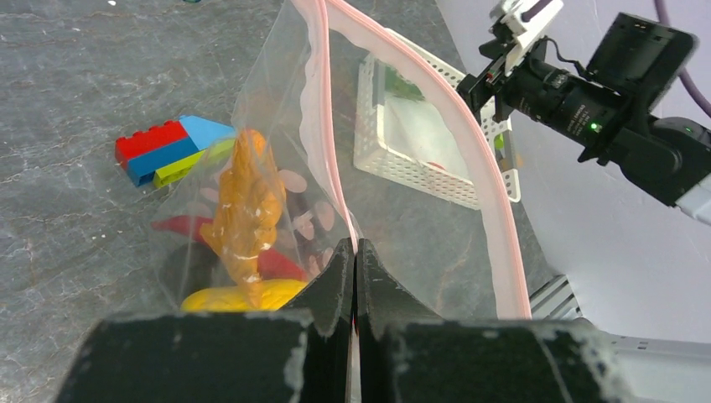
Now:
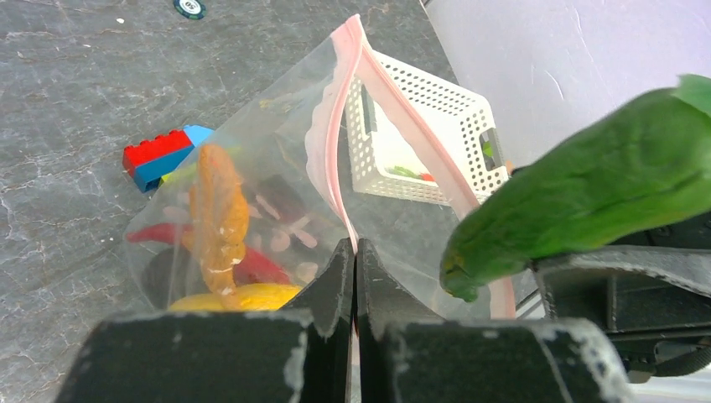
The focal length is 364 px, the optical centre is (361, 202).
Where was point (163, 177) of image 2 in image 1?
[158, 171]
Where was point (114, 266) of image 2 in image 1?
[106, 265]
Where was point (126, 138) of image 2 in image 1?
[118, 129]
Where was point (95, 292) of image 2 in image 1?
[86, 292]
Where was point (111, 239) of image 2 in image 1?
[103, 236]
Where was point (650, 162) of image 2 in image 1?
moved
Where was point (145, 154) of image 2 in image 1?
[139, 146]
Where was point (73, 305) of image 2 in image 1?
[63, 305]
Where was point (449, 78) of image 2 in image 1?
[458, 67]
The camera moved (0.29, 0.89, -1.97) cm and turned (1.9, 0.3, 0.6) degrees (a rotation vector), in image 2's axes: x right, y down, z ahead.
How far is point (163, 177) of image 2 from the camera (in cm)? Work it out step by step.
Same point in image 1: (158, 171)
Lens distortion: small
Without the rotation = (158, 171) rotated by (-1.9, -0.3, -0.6) degrees = (156, 185)
Disparity in y = 185 - 177 = 8 px, too small to triangulate
Estimated depth ~ 36.8 cm
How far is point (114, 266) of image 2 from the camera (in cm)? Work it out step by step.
Same point in image 1: (106, 265)
Lens distortion: small
Without the rotation = (106, 265) rotated by (-1.9, -0.3, -0.6) degrees = (102, 280)
Disparity in y = 280 - 266 = 14 px
Pixels from centre = 280 - 202 = 78 px
Depth = (focal length * move down - pixels from centre * move ahead) / disparity = (364 * 0.89 - 78 * (-1.97)) / 14 = (323.96 - (-153.66)) / 14 = 477.62 / 14 = 34.1 cm
